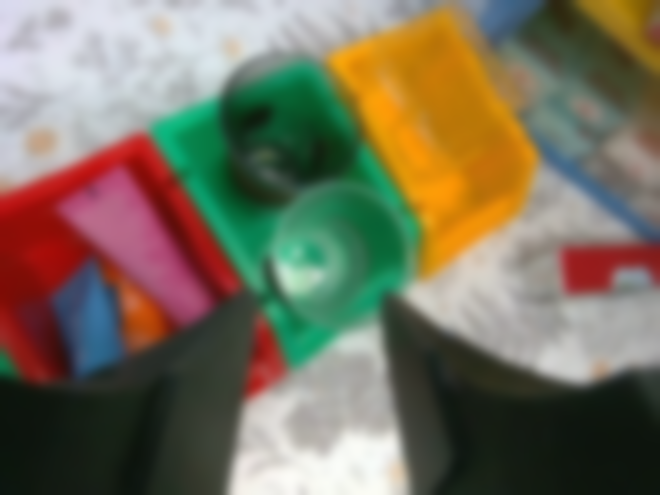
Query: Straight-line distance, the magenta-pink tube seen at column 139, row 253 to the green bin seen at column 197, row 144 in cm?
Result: 7.6 centimetres
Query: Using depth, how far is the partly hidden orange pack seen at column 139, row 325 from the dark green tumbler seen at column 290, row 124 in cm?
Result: 16.6 centimetres
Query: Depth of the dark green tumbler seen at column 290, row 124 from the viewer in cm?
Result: 28.0 centimetres
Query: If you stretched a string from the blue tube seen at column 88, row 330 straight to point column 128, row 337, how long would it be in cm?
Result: 2.4 centimetres
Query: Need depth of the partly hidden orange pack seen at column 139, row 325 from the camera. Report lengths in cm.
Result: 25.6 centimetres
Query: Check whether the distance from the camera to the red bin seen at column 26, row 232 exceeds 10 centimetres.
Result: yes
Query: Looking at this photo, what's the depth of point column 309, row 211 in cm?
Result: 24.6 centimetres
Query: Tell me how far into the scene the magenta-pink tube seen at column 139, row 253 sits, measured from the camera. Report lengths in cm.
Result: 24.5 centimetres
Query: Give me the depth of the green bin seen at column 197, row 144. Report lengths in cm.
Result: 25.3 centimetres
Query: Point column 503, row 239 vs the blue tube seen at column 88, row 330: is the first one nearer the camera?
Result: no
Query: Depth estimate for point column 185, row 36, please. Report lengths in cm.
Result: 33.4 centimetres
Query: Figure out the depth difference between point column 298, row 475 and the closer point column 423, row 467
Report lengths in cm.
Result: 22.2 centimetres
